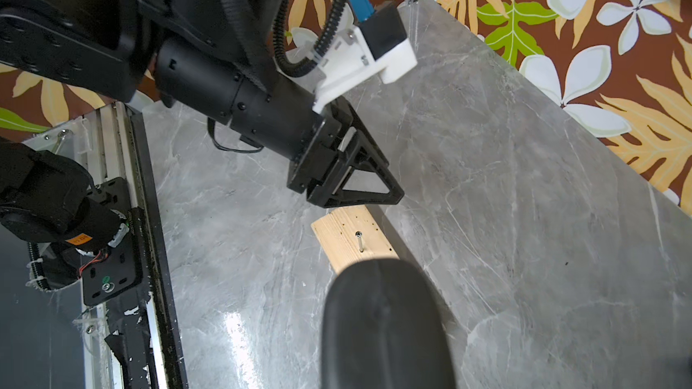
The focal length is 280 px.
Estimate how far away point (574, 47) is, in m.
0.470
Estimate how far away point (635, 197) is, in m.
0.426
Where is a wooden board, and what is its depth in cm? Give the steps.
Position in the image: (335, 229)
Endpoints: (326, 254), (378, 226)
Apparent size = √((378 − 326)² + (254 − 226)²) = 59 px
Actual size ≈ 7.8 cm
Distance from the camera = focal length × actual size ÷ apparent size = 280 × 7.8 ÷ 59 = 37.0 cm
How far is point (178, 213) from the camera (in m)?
0.450
